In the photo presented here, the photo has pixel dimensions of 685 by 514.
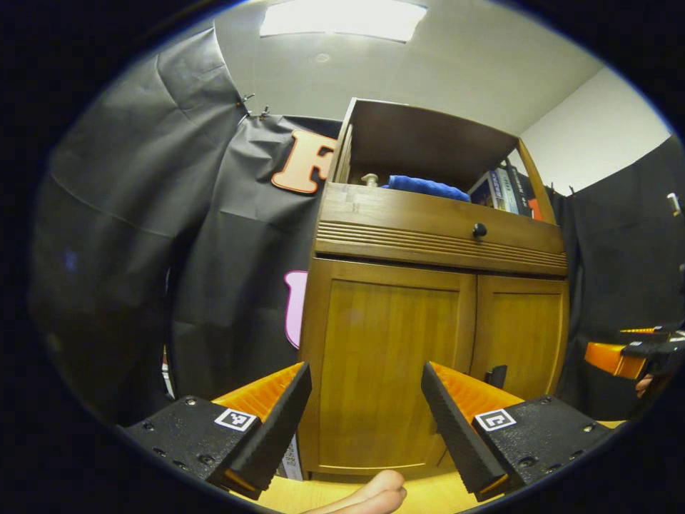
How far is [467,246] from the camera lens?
339mm

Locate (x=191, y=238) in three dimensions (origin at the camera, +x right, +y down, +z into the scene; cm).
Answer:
(-40.1, -5.7, 50.6)

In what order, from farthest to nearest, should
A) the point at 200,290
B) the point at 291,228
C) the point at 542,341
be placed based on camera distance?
the point at 291,228, the point at 200,290, the point at 542,341

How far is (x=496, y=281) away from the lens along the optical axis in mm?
319

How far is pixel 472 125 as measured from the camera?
0.504m

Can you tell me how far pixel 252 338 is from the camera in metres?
0.590

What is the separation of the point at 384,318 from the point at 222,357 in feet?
1.656

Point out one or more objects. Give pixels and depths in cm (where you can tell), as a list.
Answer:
- shoe cabinet (440, 235): 34.5 cm
- ceiling light (344, 18)

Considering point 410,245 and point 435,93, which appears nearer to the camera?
point 410,245

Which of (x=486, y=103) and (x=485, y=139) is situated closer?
(x=485, y=139)

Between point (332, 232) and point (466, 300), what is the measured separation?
0.243 metres

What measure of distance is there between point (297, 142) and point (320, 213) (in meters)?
0.582

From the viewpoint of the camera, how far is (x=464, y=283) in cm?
32.0

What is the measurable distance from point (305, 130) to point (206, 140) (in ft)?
1.342

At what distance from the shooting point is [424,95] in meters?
1.481

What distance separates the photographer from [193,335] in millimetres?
478

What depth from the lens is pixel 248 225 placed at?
62.1 cm

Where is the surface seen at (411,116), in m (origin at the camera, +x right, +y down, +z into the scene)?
(0.192, -0.486, 0.543)
